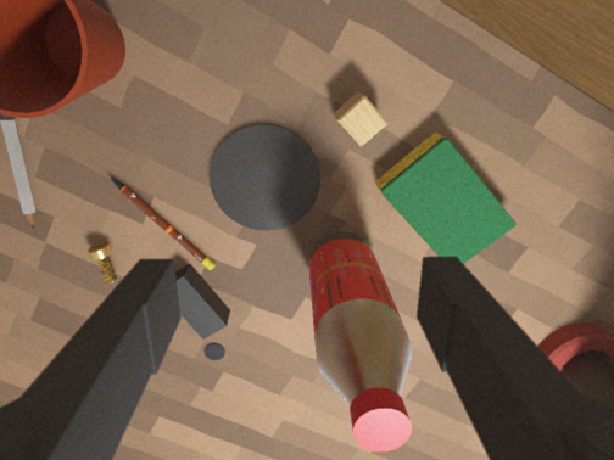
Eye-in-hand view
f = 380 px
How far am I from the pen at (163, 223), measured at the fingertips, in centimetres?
Looks like 25.8 centimetres.

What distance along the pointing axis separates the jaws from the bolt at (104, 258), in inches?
8.3 inches in the pointing direction.

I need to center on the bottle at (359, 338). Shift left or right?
right

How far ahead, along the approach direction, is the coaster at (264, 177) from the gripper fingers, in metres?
0.221 metres along the approach axis.

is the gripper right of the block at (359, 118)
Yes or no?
No.

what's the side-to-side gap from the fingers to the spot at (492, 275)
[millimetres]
Just about 187 millimetres right.

